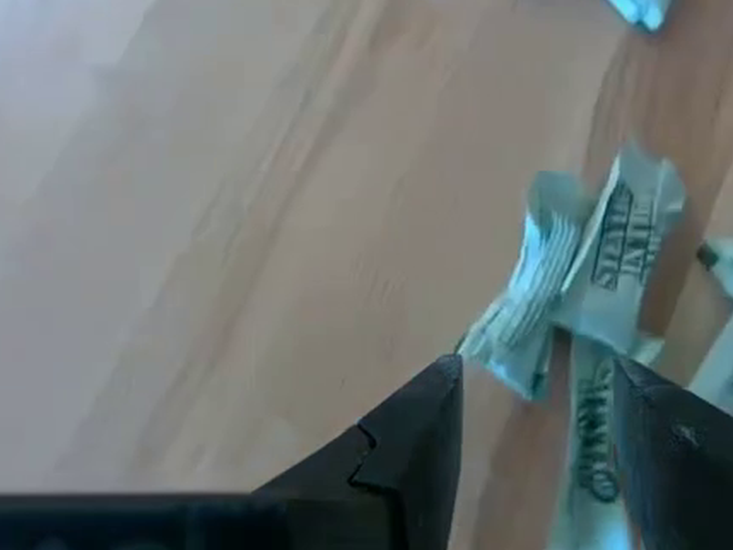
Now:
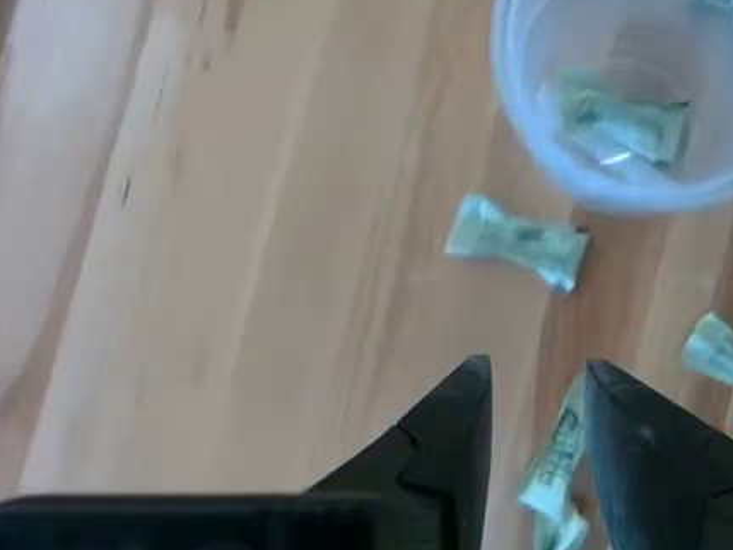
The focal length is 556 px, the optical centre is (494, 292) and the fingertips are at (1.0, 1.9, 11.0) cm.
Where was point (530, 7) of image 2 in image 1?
out of view
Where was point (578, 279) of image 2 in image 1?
[668, 16]
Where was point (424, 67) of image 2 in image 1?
out of view
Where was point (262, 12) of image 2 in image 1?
out of view
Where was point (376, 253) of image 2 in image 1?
out of view
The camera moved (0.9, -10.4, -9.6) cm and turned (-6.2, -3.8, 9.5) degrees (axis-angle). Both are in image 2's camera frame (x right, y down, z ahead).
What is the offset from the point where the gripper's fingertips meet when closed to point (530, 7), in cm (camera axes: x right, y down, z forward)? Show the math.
In image 1: out of view, so can't triangulate
Estimated depth ≈ 17.9 cm
Right of the camera = (x - centre x) · depth / focal length = (530 - 494) · 17.9 / 556 = 1.2 cm
Down from the camera = (y - centre y) · depth / focal length = (7 - 292) · 17.9 / 556 = -9.2 cm
From the fingertips = (right, down, depth) - fingertips = (1.2, -9.2, 17.9) - (1.0, 1.9, 11.0) = (0.2, -11.1, 6.9) cm
Between the fingers? no
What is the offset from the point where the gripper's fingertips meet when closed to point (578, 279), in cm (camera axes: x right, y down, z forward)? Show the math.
In image 1: (668, 16)
Lens distortion: small
Without the rotation = (668, 16) rotated by (6.2, 3.8, -9.5) degrees = (664, -102)
Shift in y = -102 - 279 = -381 px
Pixels from centre = -102 - 292 = -394 px
Depth = (focal length · move down - pixels from centre · move ahead) / shift = (556 · (-10.4) - (-394) · (-9.6)) / (-381) = (-5782.4 - 3782.4) / (-381) = -9564.8 / (-381) = 25.1 cm
Right of the camera = (x - centre x) · depth / focal length = (578 - 494) · 25.1 / 556 = 3.8 cm
Down from the camera = (y - centre y) · depth / focal length = (279 - 292) · 25.1 / 556 = -0.6 cm
From the fingertips = (right, down, depth) - fingertips = (3.8, -0.6, 25.1) - (1.0, 1.9, 11.0) = (2.8, -2.5, 14.1) cm
Between the fingers? no
